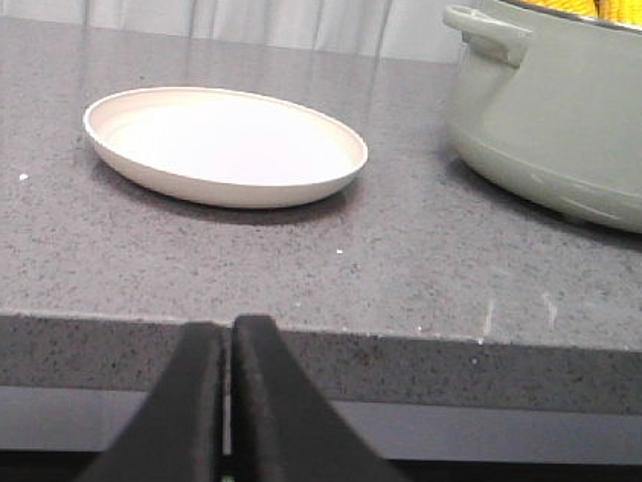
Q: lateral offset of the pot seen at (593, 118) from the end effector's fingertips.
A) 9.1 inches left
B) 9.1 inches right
B) 9.1 inches right

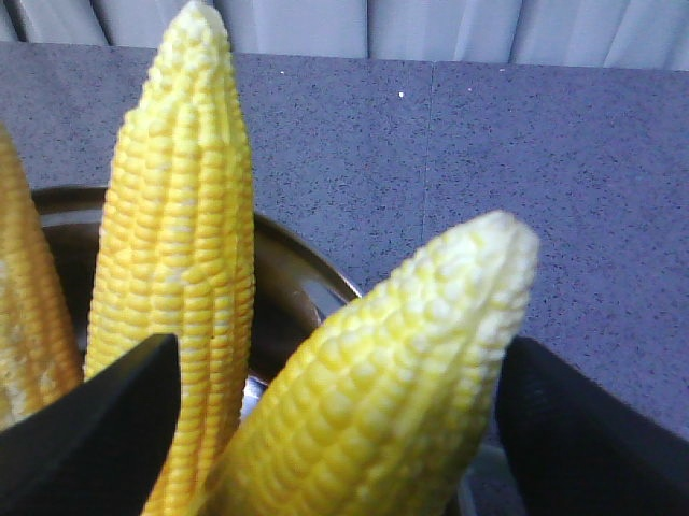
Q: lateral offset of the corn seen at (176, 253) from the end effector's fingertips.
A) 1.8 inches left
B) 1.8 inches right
A) 1.8 inches left

